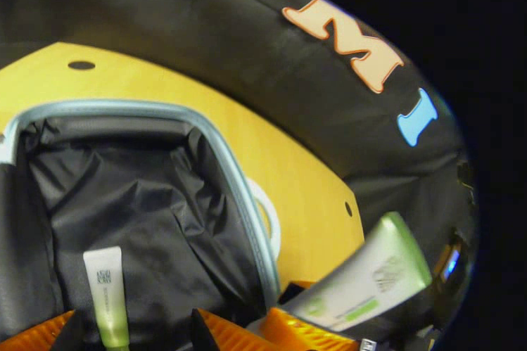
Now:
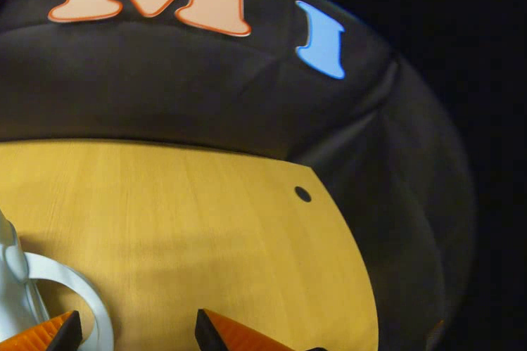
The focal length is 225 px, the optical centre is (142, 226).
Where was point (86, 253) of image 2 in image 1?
hidden
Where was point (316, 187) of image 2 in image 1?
[354, 208]
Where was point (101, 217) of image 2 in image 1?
[252, 166]
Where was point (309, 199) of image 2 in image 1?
[351, 215]
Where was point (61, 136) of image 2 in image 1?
[207, 81]
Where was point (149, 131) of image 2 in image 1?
[279, 114]
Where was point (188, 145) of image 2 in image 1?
[294, 138]
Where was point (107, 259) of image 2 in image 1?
hidden
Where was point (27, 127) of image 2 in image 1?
[183, 58]
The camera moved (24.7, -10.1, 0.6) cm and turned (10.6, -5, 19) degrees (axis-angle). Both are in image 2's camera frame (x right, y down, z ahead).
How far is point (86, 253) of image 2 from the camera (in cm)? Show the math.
In image 1: hidden, so can't triangulate
Depth ~ 30.5 cm
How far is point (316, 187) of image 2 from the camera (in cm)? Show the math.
In image 1: (354, 208)
Lens distortion: too large to triangulate
Depth ~ 46.9 cm
